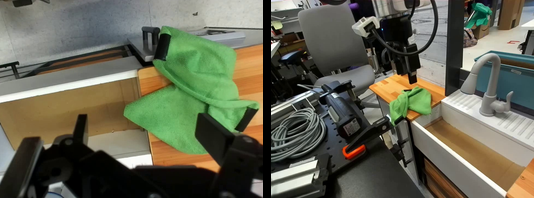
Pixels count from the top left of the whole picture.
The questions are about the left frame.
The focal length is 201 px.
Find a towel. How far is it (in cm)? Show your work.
Position in the image: (196, 82)
Edge pixels: (174, 147), (221, 44)
Size in pixels = √((221 − 174)² + (147 − 44)²) = 113 px
Actual size ≈ 19.2 cm
Distance from the camera = focal length × actual size / size in pixels = 201 × 19.2 / 113 = 34.2 cm
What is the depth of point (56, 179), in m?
0.116
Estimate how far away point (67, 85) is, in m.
0.397
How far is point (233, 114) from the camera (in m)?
0.321
